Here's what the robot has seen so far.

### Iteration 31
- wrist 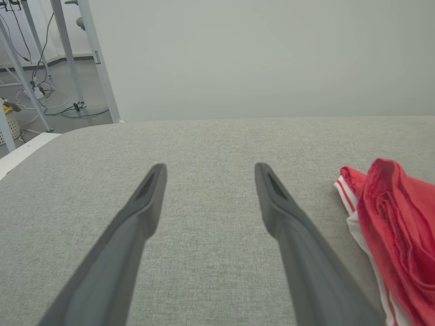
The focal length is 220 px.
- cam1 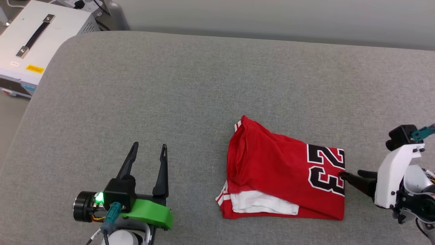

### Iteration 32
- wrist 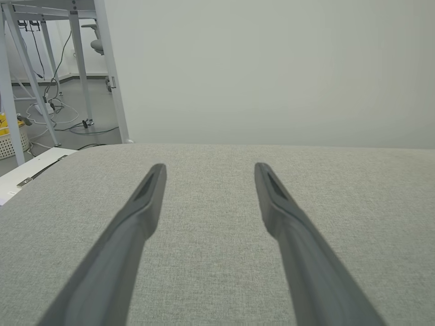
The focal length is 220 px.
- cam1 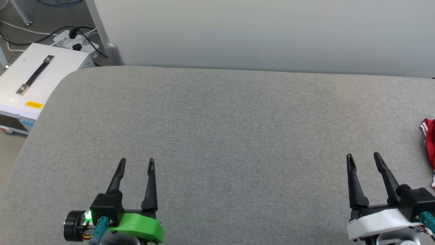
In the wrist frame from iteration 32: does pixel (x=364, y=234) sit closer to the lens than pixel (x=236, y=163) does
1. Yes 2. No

1. Yes

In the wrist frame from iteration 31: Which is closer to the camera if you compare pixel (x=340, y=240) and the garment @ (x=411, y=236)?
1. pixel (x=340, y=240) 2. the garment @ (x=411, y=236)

2. the garment @ (x=411, y=236)

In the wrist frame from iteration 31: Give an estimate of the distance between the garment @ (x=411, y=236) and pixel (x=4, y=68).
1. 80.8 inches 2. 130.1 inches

2. 130.1 inches

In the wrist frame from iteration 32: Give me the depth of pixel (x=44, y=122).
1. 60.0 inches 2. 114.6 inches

1. 60.0 inches

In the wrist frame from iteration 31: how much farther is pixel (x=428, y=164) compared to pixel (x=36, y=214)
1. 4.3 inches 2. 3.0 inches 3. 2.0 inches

3. 2.0 inches

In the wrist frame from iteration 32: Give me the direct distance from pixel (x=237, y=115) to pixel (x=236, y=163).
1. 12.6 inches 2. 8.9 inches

1. 12.6 inches

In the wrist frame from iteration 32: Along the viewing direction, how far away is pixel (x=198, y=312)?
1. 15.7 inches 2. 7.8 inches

2. 7.8 inches

